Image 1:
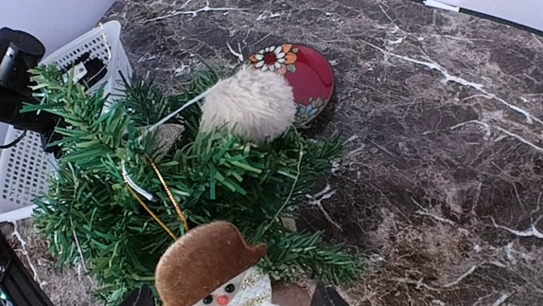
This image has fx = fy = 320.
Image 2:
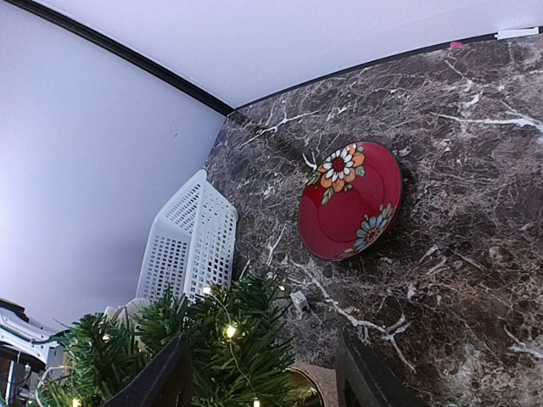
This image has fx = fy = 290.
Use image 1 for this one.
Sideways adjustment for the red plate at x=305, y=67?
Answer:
It's 10.4 cm right.
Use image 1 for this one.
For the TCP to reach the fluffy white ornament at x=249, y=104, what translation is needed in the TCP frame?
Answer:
Approximately 0.9 cm right, 2.9 cm up and 10.3 cm forward.
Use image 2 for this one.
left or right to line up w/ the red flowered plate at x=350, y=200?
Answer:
My answer: right.
